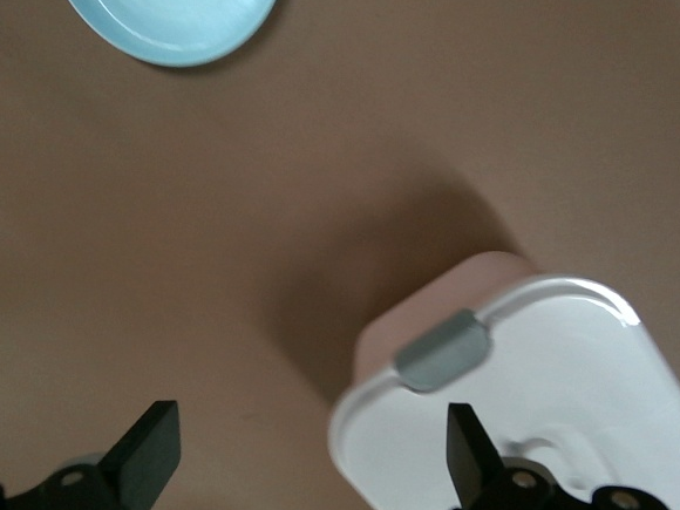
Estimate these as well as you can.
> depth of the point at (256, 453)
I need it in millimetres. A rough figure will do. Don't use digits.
Five hundred twenty-one millimetres.
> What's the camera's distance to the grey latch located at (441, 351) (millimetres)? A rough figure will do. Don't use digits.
Two hundred ninety-nine millimetres.
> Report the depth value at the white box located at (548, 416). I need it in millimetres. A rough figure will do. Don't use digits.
Three hundred twenty-one millimetres.
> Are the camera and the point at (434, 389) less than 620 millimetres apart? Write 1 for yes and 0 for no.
1
